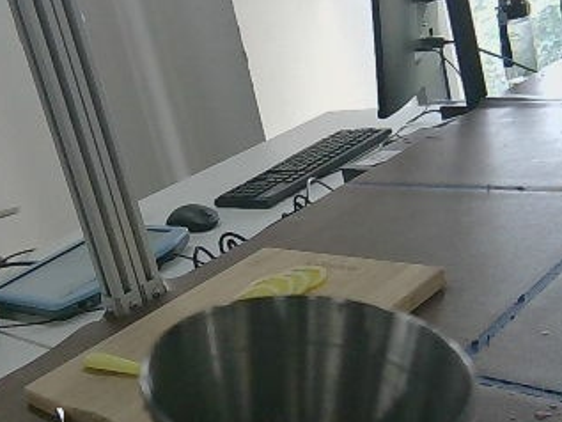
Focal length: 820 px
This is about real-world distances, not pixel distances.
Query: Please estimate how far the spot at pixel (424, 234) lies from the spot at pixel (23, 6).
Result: 0.480 meters
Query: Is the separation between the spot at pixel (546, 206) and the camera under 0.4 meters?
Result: nope
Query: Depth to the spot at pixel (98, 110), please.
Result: 0.830 meters
